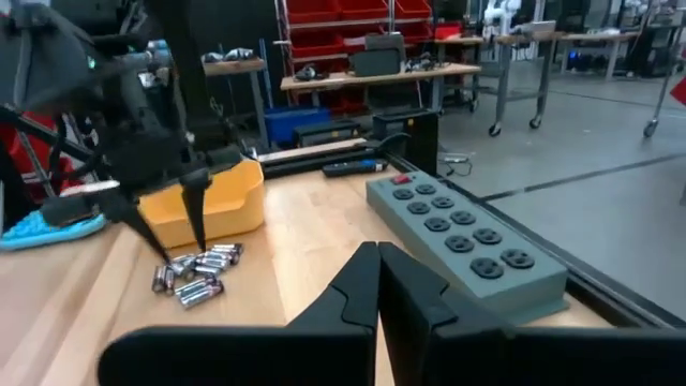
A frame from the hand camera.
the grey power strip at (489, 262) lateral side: right
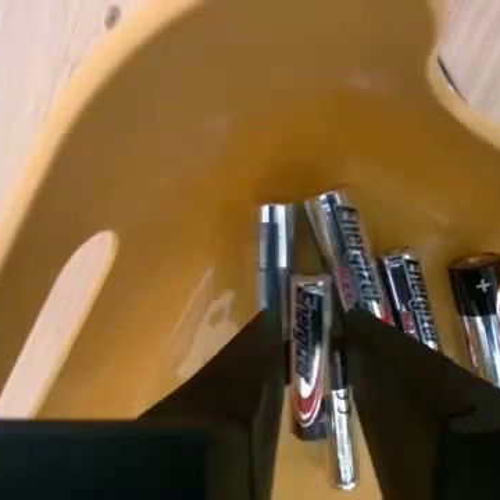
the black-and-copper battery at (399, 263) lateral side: right
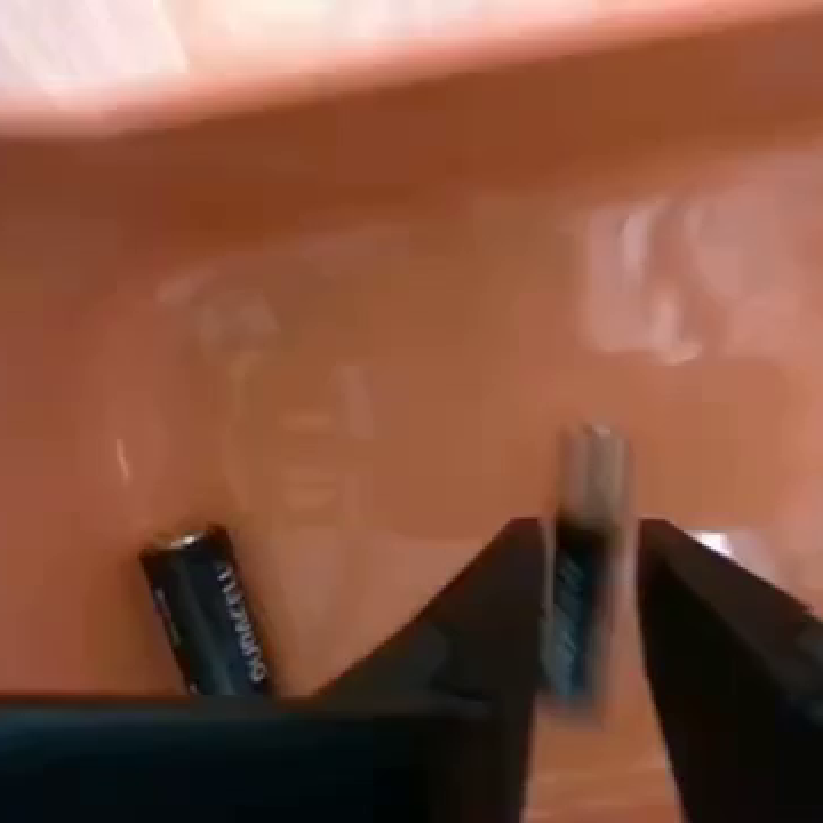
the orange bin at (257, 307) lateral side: left
